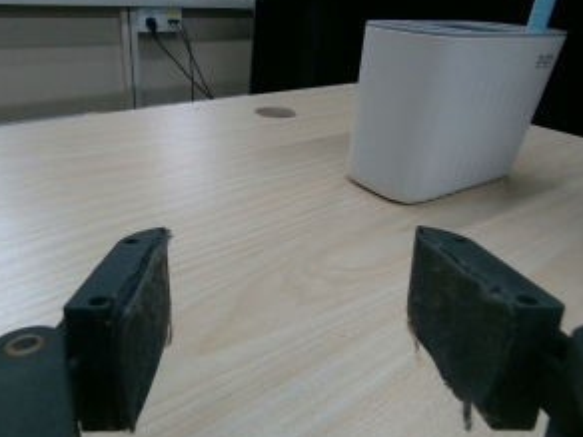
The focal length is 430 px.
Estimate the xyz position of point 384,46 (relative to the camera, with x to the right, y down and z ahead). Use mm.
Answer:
(58, -109, 281)

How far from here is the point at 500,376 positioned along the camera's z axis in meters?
0.07

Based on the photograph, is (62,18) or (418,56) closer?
(418,56)

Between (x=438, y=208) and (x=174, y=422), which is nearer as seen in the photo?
(x=174, y=422)

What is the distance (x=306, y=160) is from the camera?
0.37 m

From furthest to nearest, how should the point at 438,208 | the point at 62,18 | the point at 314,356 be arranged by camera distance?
the point at 62,18
the point at 438,208
the point at 314,356

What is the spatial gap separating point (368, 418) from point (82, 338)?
11.9 centimetres

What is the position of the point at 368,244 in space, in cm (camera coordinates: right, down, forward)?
(4.5, 1.5, 26.1)

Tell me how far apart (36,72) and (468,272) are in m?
1.64

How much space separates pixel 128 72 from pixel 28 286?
1.55 metres

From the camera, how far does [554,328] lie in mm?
70

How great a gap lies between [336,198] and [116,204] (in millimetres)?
150

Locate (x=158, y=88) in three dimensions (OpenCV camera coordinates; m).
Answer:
(-0.517, -0.504, 1.651)

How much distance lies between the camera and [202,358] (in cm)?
16.8

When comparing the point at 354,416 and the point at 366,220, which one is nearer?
the point at 354,416

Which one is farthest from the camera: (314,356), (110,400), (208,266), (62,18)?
(62,18)

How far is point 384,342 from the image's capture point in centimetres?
19.0

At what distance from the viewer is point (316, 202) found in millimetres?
305

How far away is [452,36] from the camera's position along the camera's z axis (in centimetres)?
25.2

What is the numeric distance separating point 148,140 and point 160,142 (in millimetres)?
13

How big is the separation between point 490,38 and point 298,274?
0.18 metres

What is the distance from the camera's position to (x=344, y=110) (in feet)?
1.77

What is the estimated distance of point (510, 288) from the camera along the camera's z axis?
7.4 centimetres
